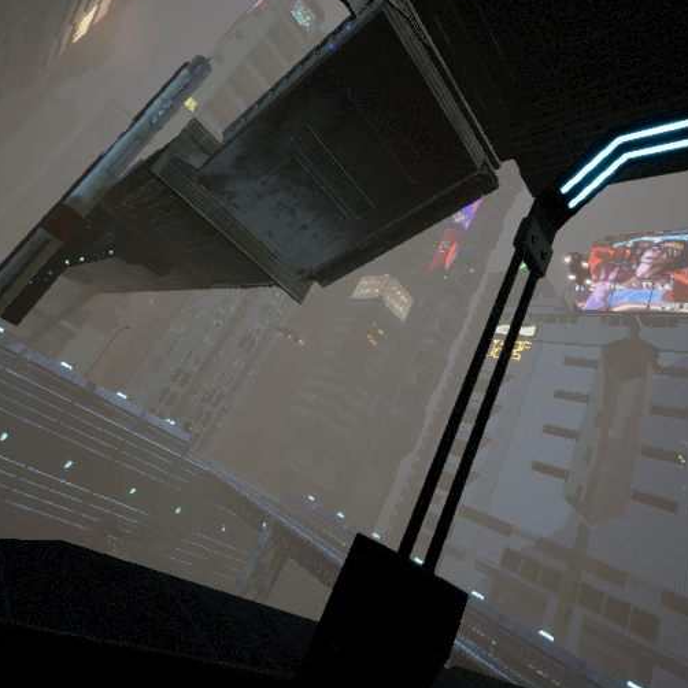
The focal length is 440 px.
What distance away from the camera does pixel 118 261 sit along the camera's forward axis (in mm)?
21131

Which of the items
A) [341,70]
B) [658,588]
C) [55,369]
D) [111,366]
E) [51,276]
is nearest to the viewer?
[341,70]

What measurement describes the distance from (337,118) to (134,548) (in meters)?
46.4

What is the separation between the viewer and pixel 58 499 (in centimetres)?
3836

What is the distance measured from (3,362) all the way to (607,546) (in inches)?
2695

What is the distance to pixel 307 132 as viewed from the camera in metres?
9.83

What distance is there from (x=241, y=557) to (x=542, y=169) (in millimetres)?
53081

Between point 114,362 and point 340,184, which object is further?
point 114,362

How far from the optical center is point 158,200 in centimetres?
1242

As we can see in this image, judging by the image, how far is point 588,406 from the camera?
228 ft

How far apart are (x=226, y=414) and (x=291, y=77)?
60.3m

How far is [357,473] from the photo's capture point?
7992 cm

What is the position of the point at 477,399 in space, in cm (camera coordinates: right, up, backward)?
(2338, -942, -8002)

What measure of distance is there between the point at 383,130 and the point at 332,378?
71.7 meters

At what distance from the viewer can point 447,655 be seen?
9.55ft

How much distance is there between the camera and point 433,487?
306 centimetres

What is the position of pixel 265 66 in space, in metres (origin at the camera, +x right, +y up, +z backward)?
(-12.69, 44.46, -65.92)

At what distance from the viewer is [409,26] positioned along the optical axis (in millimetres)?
8542

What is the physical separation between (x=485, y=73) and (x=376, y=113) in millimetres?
2397

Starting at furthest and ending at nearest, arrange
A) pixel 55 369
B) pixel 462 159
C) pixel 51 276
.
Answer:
pixel 55 369 > pixel 51 276 > pixel 462 159

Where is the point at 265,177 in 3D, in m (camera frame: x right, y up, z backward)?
(-2.02, 4.25, -10.72)

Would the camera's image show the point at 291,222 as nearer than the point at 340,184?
No

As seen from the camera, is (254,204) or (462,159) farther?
(254,204)
